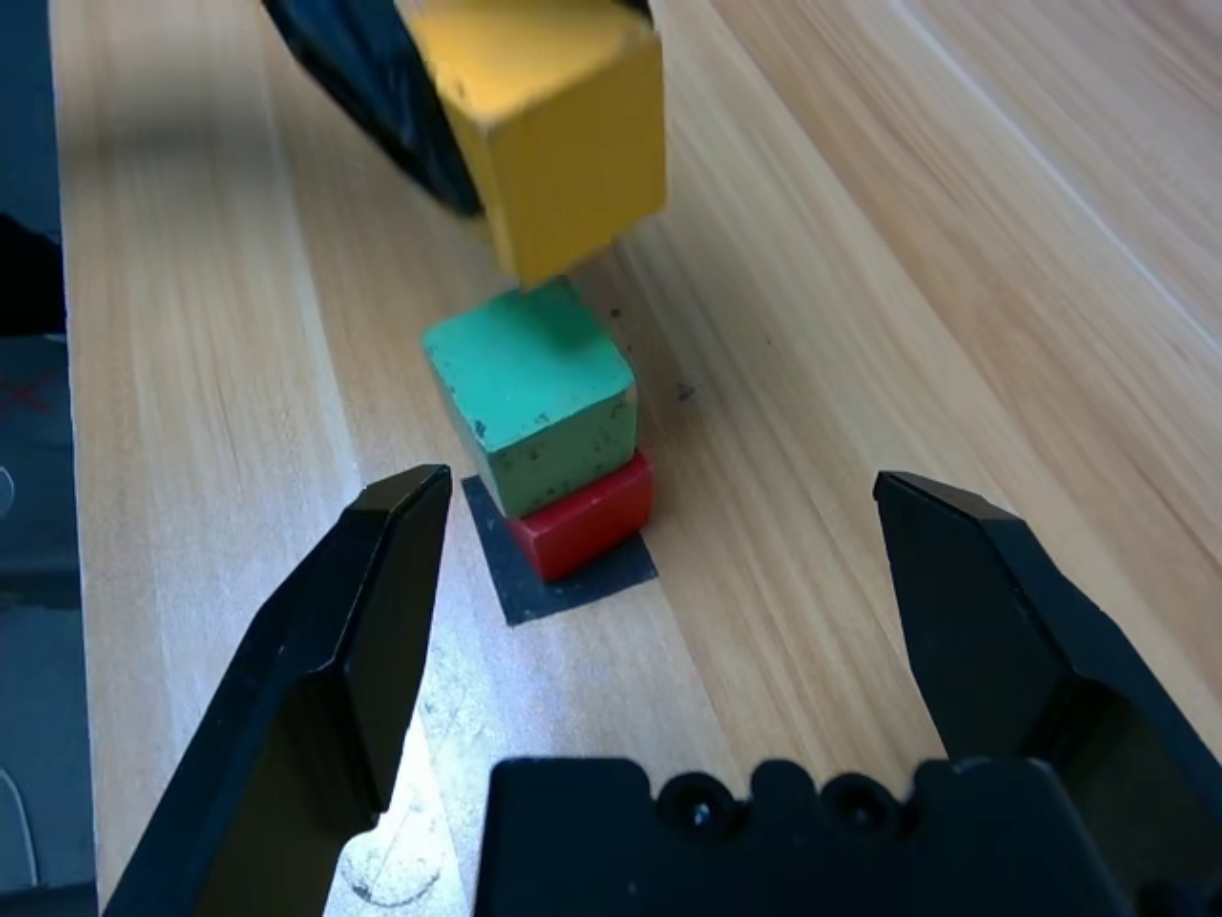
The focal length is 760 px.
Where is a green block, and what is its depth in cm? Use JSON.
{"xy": [531, 392], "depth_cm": 18.3}
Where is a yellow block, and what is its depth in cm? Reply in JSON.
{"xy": [554, 125], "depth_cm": 13.8}
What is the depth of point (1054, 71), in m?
0.36
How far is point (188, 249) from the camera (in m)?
0.31
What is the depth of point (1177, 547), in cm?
23.9
